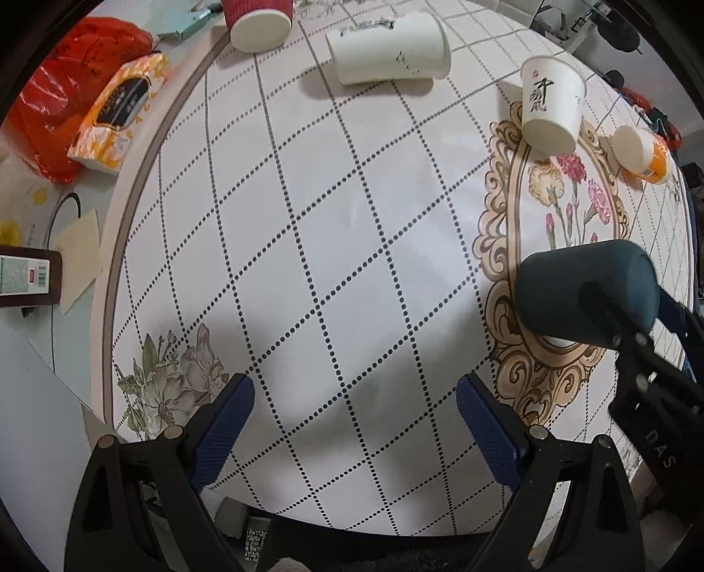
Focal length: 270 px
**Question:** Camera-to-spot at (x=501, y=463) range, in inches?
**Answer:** roughly 2.5 inches

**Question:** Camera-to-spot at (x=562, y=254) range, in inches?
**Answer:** roughly 5.3 inches

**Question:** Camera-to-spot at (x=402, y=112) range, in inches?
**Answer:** roughly 7.2 inches

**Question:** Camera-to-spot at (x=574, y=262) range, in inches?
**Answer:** roughly 4.6 inches

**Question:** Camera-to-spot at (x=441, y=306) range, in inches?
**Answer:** roughly 7.4 inches

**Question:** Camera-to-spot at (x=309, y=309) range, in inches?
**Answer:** roughly 7.4 inches

